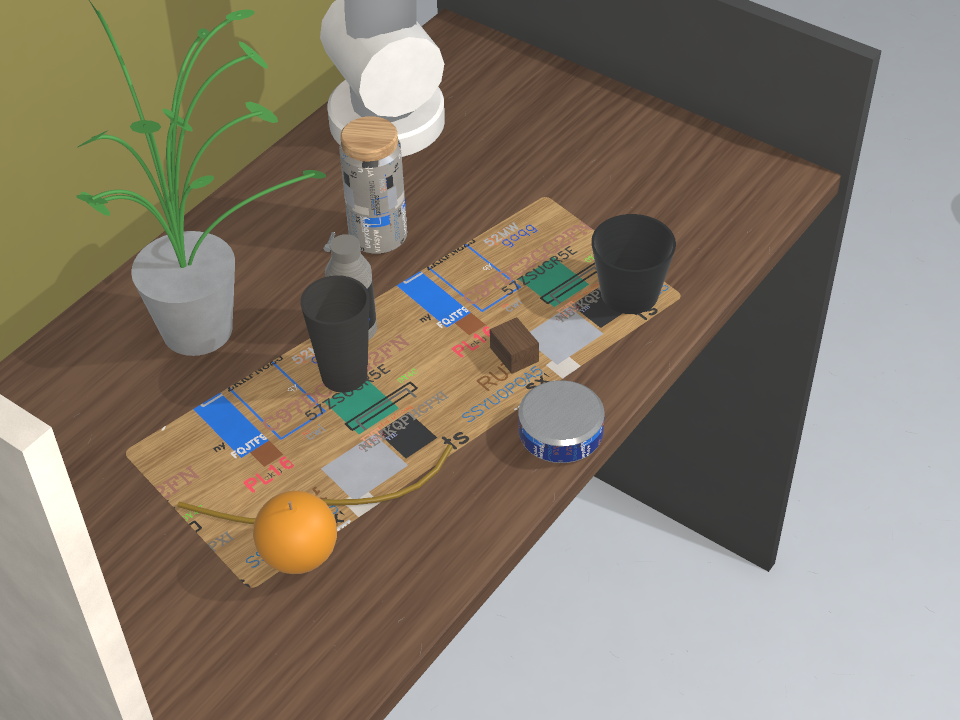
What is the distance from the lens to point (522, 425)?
1530 mm

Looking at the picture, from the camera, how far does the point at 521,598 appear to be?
2.381 meters

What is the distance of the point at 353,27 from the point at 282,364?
16.03 inches

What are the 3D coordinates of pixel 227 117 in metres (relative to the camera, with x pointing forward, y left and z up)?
(2.017, 0.327, 0.314)

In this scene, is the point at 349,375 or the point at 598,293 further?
the point at 598,293

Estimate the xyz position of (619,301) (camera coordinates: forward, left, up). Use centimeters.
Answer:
(165.7, -14.9, 6.2)

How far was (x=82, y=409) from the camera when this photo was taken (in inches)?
62.87

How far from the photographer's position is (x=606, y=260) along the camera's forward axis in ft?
5.529

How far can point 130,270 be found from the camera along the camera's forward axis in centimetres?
173.4

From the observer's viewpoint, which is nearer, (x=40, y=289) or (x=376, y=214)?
(x=376, y=214)

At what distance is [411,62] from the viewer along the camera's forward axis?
1.774m

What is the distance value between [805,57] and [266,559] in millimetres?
829

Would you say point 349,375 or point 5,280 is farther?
point 5,280

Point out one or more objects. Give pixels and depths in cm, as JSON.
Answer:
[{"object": "cup", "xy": [632, 252], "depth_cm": 169.3}, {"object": "block", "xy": [514, 345], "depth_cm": 160.6}]

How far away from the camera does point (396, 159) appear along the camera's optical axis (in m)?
1.657

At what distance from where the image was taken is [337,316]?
159.4 cm

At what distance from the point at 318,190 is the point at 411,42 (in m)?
0.205

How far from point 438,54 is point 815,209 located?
46.9 centimetres
